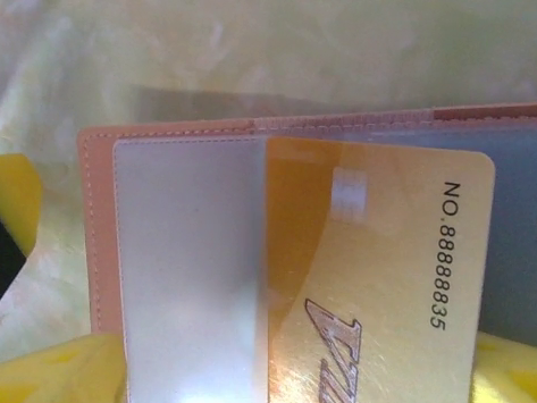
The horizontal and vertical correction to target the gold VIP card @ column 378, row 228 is two centimetres right and three centimetres up.
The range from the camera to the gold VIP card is seven centimetres.
